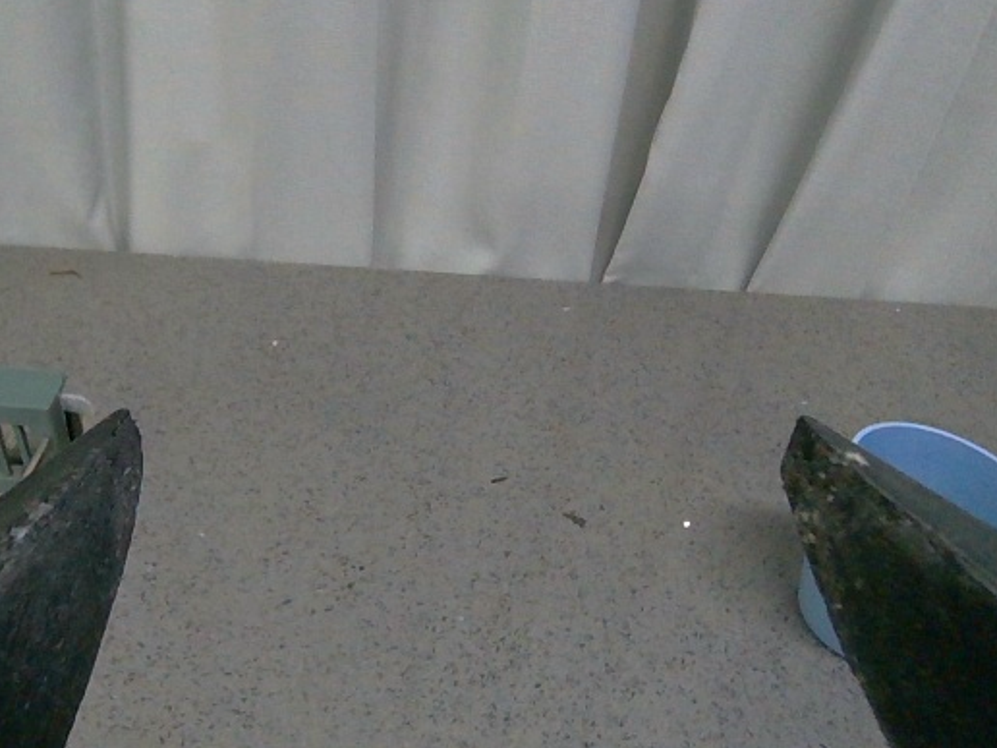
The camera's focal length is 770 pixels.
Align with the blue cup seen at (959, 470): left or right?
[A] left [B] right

[B] right

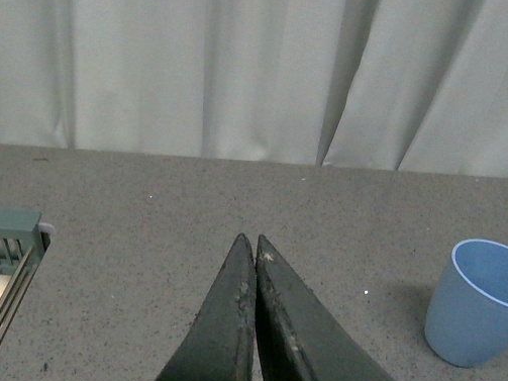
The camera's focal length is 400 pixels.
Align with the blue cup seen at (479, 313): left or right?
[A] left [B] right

[B] right

